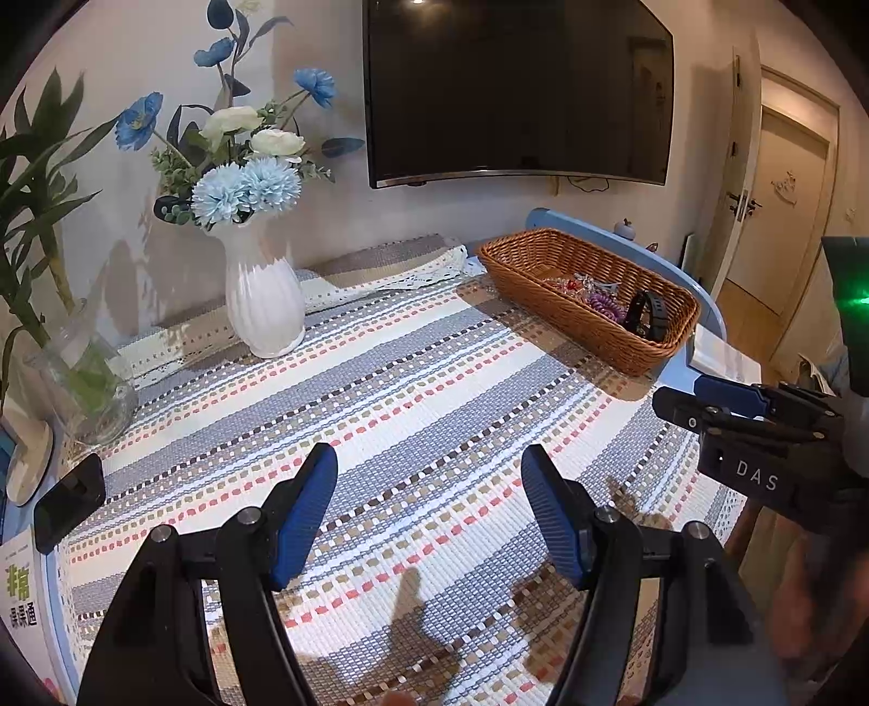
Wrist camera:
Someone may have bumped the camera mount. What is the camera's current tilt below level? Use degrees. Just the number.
40

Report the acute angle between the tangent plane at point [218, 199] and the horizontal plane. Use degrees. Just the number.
70

